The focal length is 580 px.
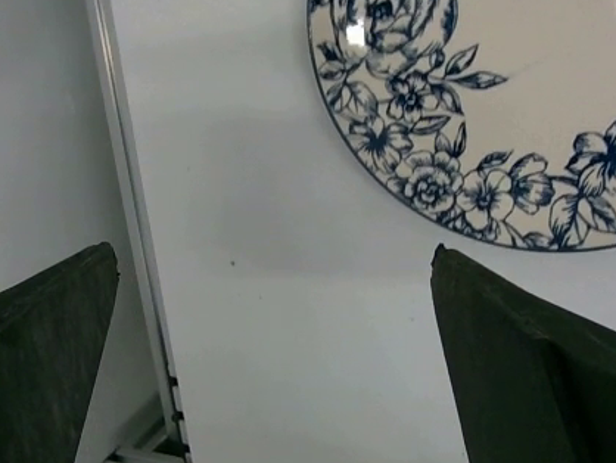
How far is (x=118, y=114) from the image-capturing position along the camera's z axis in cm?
38.3

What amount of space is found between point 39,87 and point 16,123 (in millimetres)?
31

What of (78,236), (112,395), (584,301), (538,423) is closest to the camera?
(538,423)

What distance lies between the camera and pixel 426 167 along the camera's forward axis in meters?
0.289

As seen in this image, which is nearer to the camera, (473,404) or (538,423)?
(538,423)

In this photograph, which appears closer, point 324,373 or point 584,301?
point 584,301

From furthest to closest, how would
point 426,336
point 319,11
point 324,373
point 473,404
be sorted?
point 324,373 > point 426,336 > point 319,11 > point 473,404

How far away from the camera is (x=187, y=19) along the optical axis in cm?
32.3

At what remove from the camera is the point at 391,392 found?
0.354 meters

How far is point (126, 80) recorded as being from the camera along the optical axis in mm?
352

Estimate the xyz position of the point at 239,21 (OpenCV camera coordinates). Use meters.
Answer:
(-0.038, -0.117, 0.312)

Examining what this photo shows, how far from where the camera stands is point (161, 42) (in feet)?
1.095

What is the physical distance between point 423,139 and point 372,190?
4.3cm

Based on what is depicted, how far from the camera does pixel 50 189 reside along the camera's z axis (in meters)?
0.423

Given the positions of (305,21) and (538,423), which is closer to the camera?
(538,423)

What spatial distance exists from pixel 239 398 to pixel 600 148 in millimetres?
272

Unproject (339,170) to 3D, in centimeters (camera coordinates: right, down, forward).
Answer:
(1.7, -3.4, 31.9)

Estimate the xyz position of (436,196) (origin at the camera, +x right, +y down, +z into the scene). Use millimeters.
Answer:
(64, -18, 287)

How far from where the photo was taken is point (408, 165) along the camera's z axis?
0.290 m

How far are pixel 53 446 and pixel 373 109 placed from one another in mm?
219

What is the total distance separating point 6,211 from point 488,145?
31.8 cm

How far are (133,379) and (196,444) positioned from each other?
0.380ft

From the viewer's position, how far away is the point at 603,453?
7.1 cm
